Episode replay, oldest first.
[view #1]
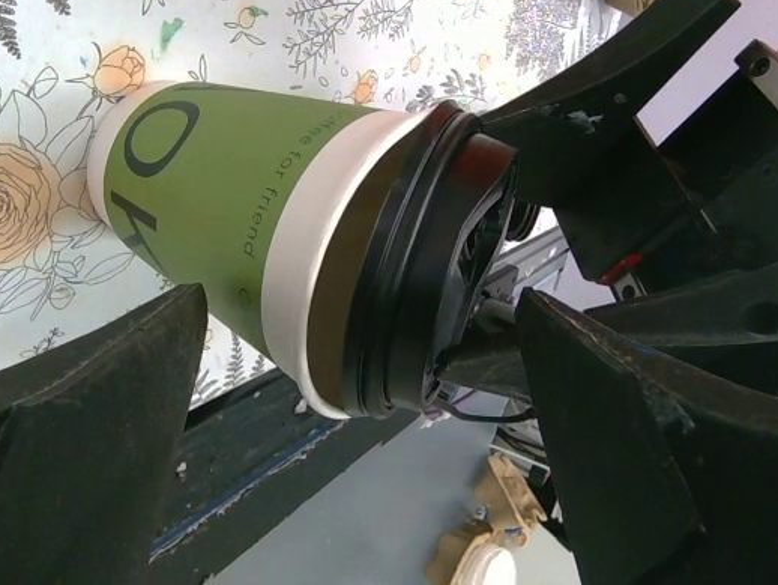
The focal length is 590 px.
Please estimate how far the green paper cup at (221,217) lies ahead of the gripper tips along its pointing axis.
14 millimetres

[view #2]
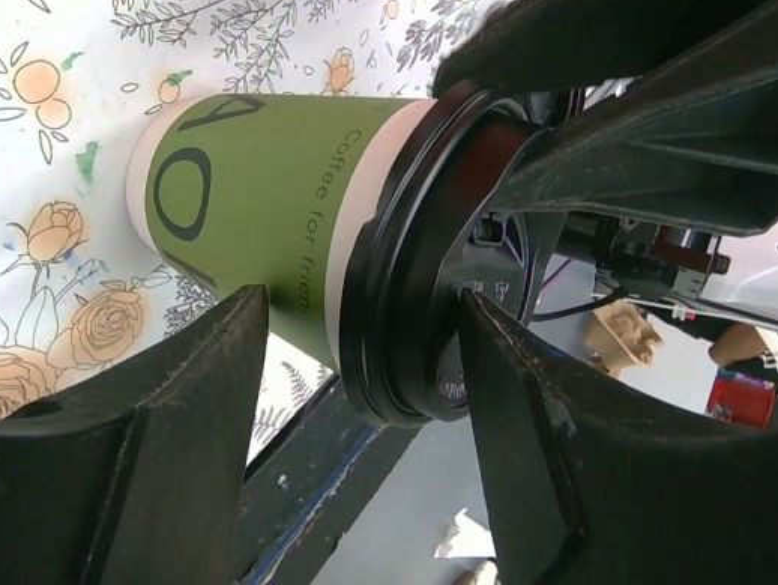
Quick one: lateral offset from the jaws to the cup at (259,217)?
left by 25 millimetres

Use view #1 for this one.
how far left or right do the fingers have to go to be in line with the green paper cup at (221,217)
left by 35 millimetres

